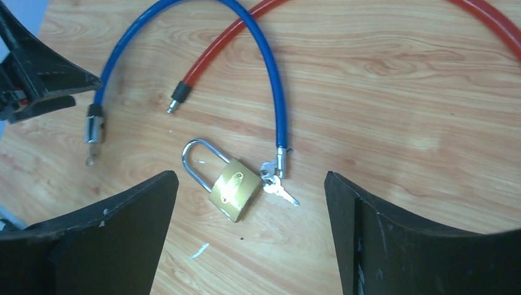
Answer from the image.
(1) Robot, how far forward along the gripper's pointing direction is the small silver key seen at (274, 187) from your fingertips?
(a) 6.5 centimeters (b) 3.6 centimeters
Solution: a
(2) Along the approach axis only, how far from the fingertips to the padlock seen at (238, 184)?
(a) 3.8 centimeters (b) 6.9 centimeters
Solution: b
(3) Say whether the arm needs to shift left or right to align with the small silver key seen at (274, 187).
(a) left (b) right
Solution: b
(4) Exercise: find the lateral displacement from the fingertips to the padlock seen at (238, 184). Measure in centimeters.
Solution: 1.6 centimeters left
